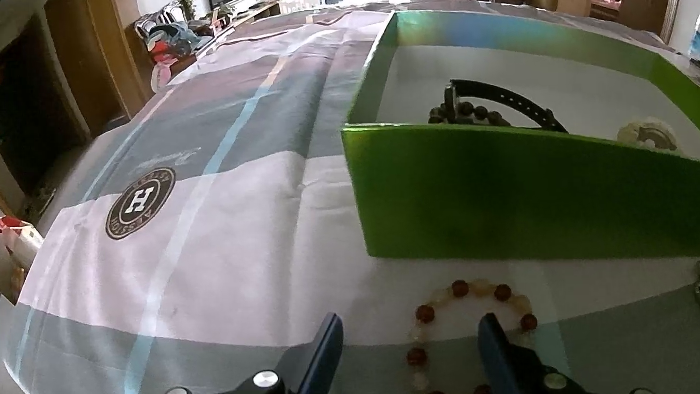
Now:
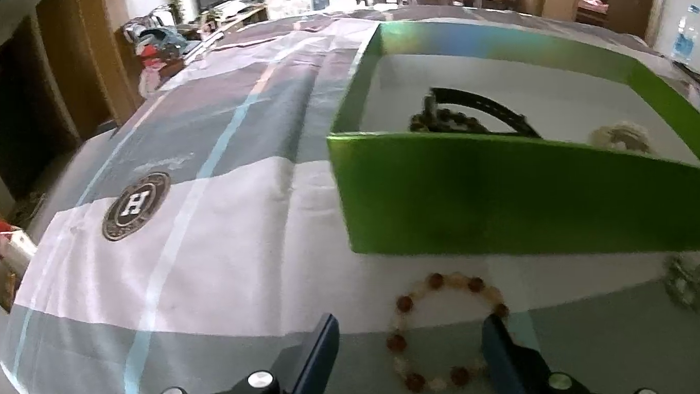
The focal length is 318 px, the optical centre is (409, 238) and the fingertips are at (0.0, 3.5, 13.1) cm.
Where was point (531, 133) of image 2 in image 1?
[558, 128]
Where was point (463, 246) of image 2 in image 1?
[486, 250]
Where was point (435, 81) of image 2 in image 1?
[455, 73]
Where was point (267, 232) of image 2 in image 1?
[276, 232]
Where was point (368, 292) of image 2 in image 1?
[384, 299]
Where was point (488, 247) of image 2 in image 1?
[513, 252]
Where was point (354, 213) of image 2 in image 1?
[370, 211]
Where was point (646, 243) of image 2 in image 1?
[673, 248]
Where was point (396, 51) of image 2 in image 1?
[413, 42]
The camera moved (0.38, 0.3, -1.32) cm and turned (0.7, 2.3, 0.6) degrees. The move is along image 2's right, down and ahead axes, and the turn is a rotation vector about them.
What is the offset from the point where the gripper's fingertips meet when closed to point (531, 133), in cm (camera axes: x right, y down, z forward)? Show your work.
In image 1: (558, 128)
Lens distortion: too large to triangulate
Depth: about 19.3 cm
Right of the camera: about 8.2 cm
Down from the camera: about -7.0 cm
Offset = (right, down, depth) - fingertips = (8.2, -7.0, 19.3) - (0.0, 3.5, 13.1) = (8.2, -10.5, 6.2) cm
Between the fingers? no
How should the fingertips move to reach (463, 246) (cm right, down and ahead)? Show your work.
In image 1: (486, 250)
Lens distortion: too large to triangulate
Depth: about 15.9 cm
Right of the camera = (x - centre x) * depth / focal length = (463 - 409) * 15.9 / 318 = 2.7 cm
Down from the camera = (y - centre y) * depth / focal length = (246 - 238) * 15.9 / 318 = 0.4 cm
Offset = (right, down, depth) - fingertips = (2.7, 0.4, 15.9) - (0.0, 3.5, 13.1) = (2.7, -3.1, 2.8) cm
Between the fingers? no
